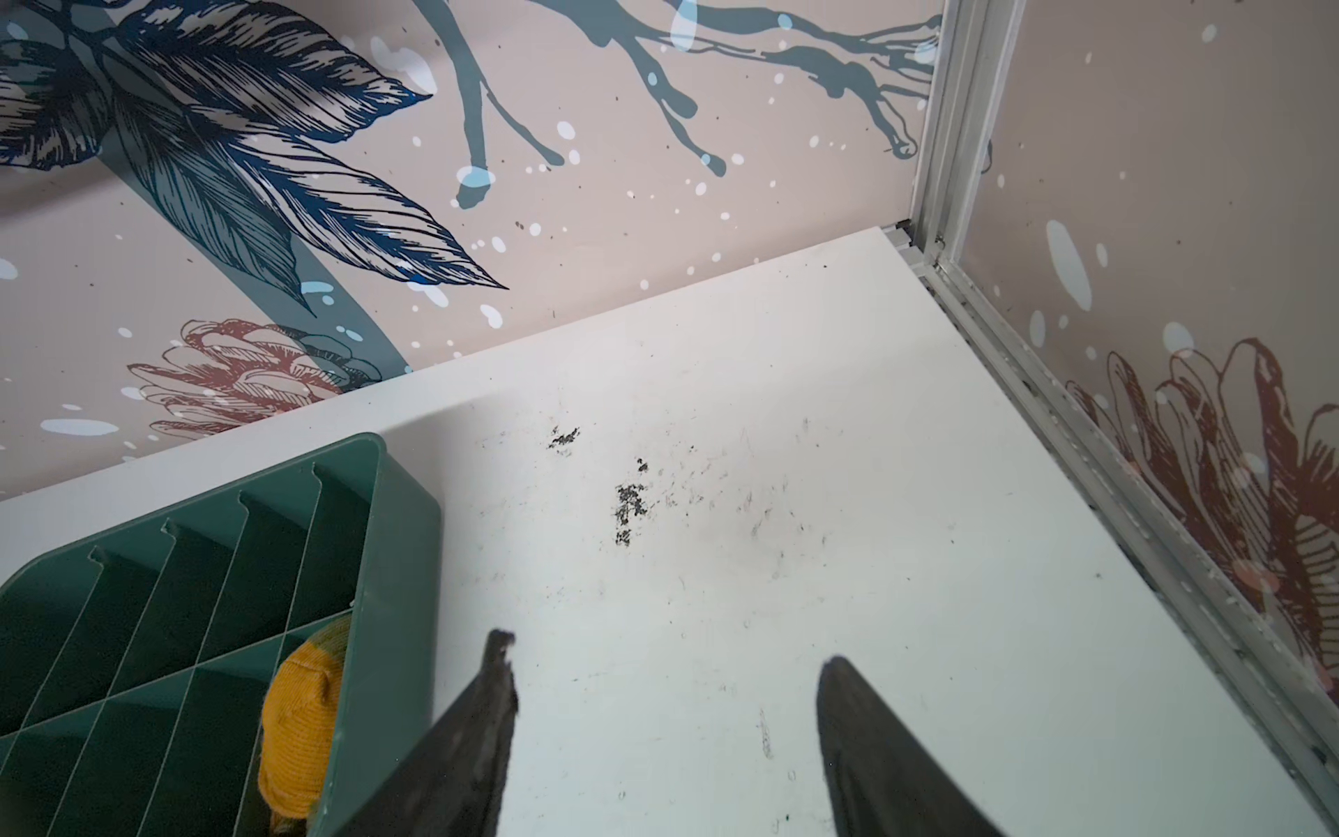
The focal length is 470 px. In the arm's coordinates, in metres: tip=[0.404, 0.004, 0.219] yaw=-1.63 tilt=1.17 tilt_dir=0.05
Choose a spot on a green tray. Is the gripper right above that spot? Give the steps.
Green tray: at (155, 620)
Where the gripper would land: (757, 766)
Error right in the picture ≈ -0.398 m
Error up in the picture ≈ 0.083 m
Picture right, in the arm's axes = (cos(yaw), sin(yaw)) = (cos(-1.63), sin(-1.63)) = (-0.059, -0.998)
Picture up, in the arm's axes = (-sin(yaw), cos(yaw)) = (0.998, -0.059)
Move = error right × picture right + error up × picture up = -0.398 × (-0.059, -0.998) + 0.083 × (0.998, -0.059) = (0.106, 0.392) m
Target = tip + move = (0.404, 0.004) + (0.106, 0.392) = (0.510, 0.396) m
Length of the move = √(0.106² + 0.392²) = 0.406 m
Lined up (within 0.02 m)? 0.406 ≥ 0.02, so no
